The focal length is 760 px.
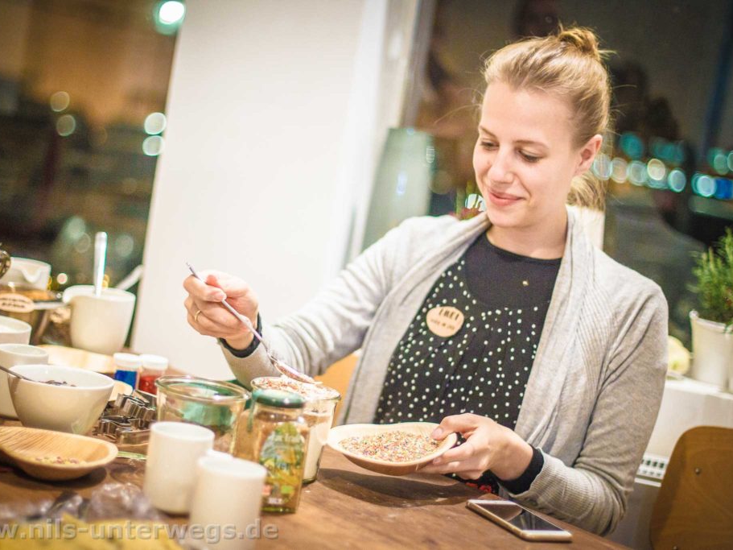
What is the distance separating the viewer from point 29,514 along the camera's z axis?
847mm

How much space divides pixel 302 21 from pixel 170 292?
1.22 metres

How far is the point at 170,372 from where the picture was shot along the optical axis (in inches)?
70.2

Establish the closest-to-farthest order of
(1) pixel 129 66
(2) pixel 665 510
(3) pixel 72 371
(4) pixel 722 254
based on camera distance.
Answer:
(3) pixel 72 371, (2) pixel 665 510, (4) pixel 722 254, (1) pixel 129 66

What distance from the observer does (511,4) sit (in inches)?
119

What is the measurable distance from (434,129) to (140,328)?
4.95ft

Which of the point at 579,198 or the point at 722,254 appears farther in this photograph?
the point at 722,254

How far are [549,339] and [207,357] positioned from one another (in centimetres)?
164

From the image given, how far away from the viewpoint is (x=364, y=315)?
1.99m

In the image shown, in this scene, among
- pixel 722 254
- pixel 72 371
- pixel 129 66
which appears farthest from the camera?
pixel 129 66

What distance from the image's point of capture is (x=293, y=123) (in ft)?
9.48

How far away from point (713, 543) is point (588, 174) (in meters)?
0.96

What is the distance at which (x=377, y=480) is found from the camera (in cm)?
132

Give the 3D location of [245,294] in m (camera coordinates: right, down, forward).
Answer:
(-0.23, 0.04, 1.46)

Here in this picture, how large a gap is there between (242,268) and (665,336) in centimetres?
171

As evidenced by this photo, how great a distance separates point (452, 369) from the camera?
177 centimetres

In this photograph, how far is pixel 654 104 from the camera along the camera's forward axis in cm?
278

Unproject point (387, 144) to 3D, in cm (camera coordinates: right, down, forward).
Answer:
(8, -50, 295)

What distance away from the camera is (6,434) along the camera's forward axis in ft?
3.44

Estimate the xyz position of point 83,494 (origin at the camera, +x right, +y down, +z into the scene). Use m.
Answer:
(-0.37, 0.28, 0.98)

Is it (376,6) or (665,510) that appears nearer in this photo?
(665,510)

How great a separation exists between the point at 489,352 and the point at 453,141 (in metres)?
1.53

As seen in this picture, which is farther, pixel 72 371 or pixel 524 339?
pixel 524 339
